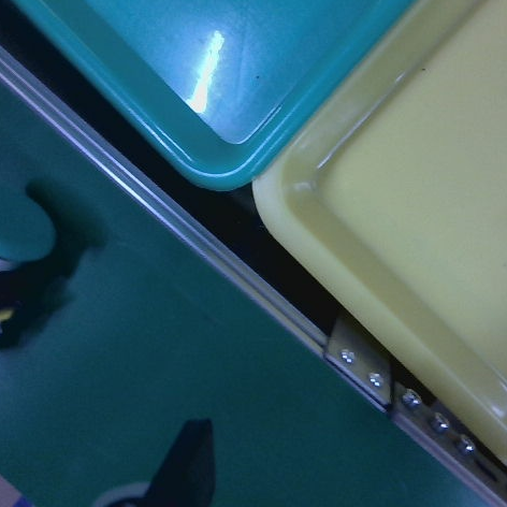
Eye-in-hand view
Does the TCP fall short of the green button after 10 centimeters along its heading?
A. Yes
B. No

B

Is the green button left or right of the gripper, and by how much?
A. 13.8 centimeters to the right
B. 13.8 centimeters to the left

B

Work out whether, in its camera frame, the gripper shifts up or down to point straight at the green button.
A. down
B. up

B

